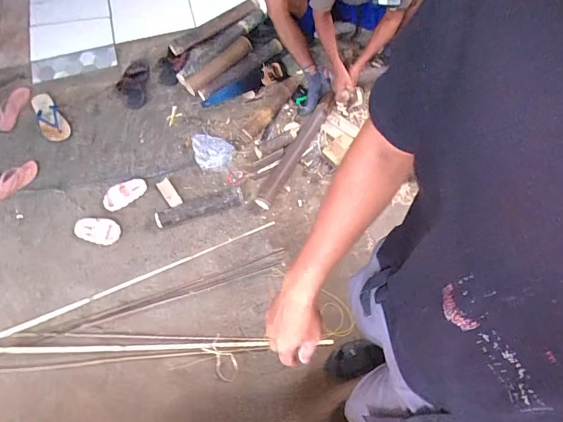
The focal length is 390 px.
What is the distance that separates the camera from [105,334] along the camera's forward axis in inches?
56.75

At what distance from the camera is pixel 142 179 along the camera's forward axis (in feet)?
5.556

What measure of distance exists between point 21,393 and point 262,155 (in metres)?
1.236

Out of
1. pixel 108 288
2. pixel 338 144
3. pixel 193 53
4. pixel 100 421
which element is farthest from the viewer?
pixel 193 53

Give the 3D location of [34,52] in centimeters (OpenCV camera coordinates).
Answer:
(-136.1, -87.7, 215.2)

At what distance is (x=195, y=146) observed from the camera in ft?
5.621

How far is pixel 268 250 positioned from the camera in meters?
1.563

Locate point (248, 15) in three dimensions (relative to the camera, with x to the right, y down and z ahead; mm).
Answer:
(-166, -982, 1939)

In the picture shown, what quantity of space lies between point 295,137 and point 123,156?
76.8cm

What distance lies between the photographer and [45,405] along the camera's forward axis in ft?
4.485

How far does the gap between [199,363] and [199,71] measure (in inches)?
50.80

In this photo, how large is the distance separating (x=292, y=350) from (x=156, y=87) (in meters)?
1.656

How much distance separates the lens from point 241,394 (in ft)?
4.450

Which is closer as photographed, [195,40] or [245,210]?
[245,210]

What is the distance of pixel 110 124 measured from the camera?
182.8cm

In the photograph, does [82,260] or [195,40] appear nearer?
[82,260]

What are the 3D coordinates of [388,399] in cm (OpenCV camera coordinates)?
(18.8, 33.2, 69.5)

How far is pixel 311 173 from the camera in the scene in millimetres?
1657

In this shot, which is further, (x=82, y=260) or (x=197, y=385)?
(x=82, y=260)

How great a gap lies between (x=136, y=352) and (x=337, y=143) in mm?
1151

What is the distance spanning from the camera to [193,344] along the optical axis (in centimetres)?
142.0

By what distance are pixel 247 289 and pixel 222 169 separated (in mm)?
538

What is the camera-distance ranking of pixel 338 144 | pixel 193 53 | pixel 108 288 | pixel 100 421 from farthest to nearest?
pixel 193 53 > pixel 338 144 > pixel 108 288 > pixel 100 421
